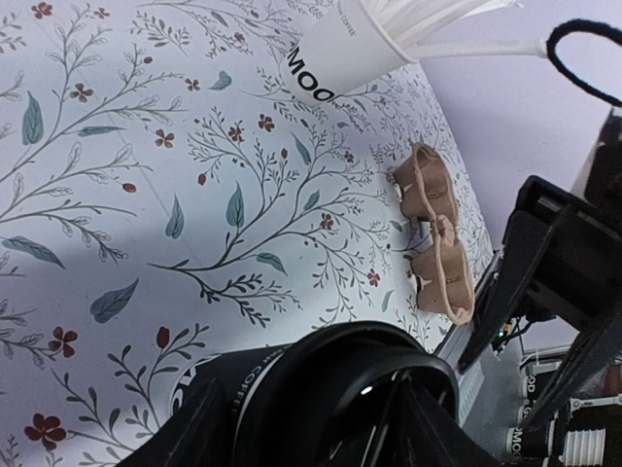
In the end effector's own frame, reaching the white paper cup at (346, 51) takes a move of 2.9 centimetres to the right, 11.3 centimetres up and 21.4 centimetres forward.
